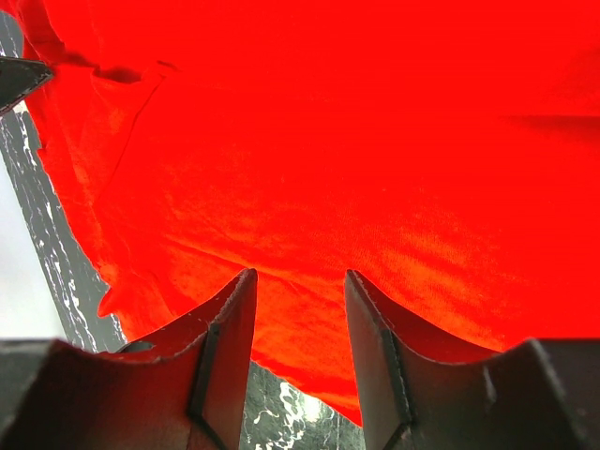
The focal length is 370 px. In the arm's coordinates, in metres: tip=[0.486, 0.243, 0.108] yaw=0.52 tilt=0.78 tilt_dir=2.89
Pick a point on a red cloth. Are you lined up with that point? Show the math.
Red cloth: pixel (407, 142)
Spot straight below the gripper: (389, 216)
Gap right in the picture ≈ 0.008 m
Gap up in the picture ≈ 0.044 m
Picture right, in the arm's axes = (cos(yaw), sin(yaw)) = (cos(0.52), sin(0.52)) = (0.868, 0.497)
Picture up, in the arm's axes = (-sin(yaw), cos(yaw)) = (-0.497, 0.868)
Move = gap right × picture right + gap up × picture up = 0.008 × (0.868, 0.497) + 0.044 × (-0.497, 0.868) = (-0.015, 0.042) m
New position = tip + move = (0.486, 0.243) + (-0.015, 0.042) = (0.471, 0.285) m
Length of the move = √((-0.015)² + 0.042²) = 0.045 m
Lined up (within 0.02 m)? 0.045 ≥ 0.02, so no
